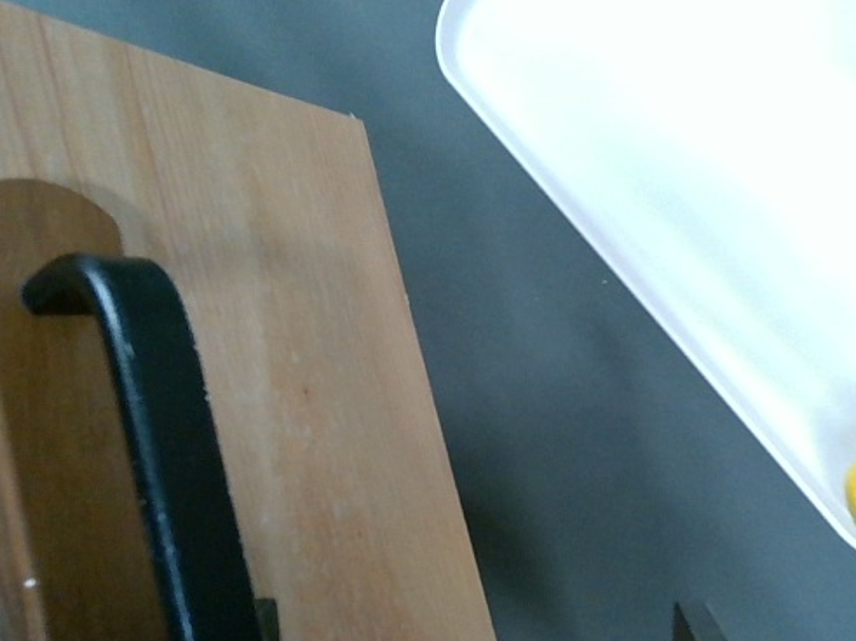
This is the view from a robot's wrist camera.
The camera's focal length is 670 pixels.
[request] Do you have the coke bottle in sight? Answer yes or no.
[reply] no
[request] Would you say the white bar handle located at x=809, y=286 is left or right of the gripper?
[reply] I can't find the white bar handle in this picture.
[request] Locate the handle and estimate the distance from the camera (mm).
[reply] x=154, y=438, 101 mm
